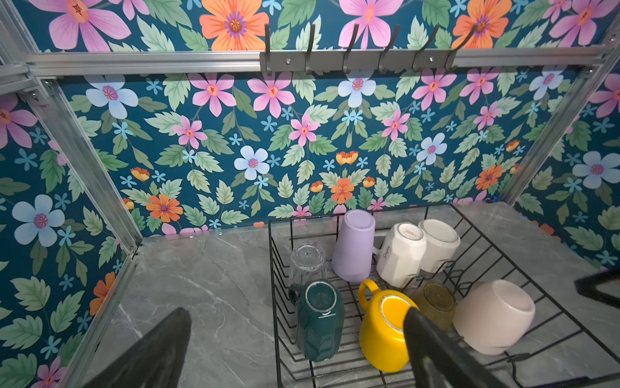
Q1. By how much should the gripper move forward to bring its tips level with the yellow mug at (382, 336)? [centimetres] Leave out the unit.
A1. 13

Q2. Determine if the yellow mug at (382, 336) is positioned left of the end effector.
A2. No

